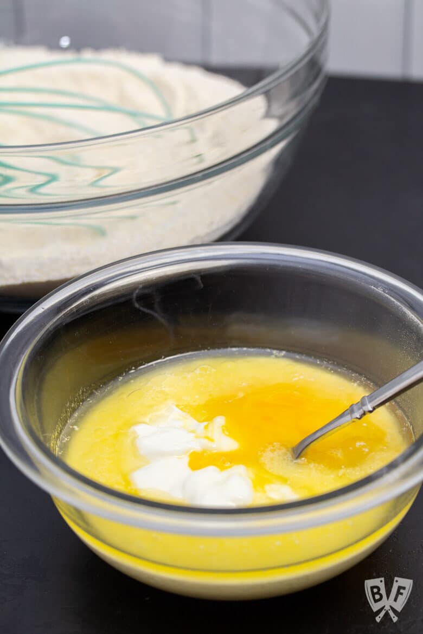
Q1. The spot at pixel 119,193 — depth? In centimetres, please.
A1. The spot at pixel 119,193 sits about 57.0 cm away.

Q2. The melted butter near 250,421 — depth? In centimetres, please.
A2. The melted butter near 250,421 sits about 51.2 cm away.

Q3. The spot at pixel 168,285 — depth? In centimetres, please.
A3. The spot at pixel 168,285 sits about 55.1 cm away.

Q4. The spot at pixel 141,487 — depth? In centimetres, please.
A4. The spot at pixel 141,487 sits about 47.7 cm away.

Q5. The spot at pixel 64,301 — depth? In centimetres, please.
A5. The spot at pixel 64,301 sits about 52.2 cm away.

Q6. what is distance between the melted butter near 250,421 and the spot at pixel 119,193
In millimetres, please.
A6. Roughly 126 mm.

